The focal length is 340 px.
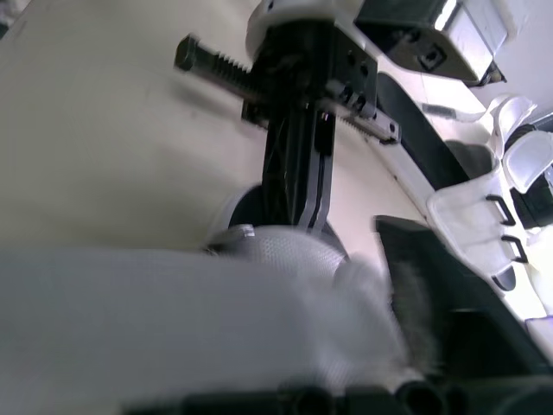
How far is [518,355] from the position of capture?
69 mm

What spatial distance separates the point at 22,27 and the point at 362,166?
0.717 ft

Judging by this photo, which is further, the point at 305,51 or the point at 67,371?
the point at 305,51

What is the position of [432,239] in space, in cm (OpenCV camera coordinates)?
(4.0, 0.8, 8.7)

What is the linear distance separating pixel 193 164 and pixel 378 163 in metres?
0.163

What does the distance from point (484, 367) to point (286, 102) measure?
10.4 centimetres

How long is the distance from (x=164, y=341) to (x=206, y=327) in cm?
1.1

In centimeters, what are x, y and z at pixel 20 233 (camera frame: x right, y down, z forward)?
(-9.1, 0.9, 11.8)

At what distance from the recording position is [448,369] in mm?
77

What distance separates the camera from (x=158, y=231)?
0.148m

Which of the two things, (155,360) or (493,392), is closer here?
(493,392)

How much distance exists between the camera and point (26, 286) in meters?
0.083

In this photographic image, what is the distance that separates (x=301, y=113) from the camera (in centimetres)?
12.9

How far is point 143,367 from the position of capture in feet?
0.270

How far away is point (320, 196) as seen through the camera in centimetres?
13.1

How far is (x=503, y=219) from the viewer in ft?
0.964

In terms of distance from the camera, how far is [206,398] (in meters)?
0.061

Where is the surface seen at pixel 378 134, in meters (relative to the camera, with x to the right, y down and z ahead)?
(0.048, -0.035, 0.161)

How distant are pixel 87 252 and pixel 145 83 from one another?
0.109 metres

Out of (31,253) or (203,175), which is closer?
(31,253)

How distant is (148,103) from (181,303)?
0.116 metres

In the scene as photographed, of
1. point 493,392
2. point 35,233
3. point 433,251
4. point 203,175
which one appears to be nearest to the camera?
point 493,392

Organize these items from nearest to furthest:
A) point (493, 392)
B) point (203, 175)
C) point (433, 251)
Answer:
point (493, 392)
point (433, 251)
point (203, 175)
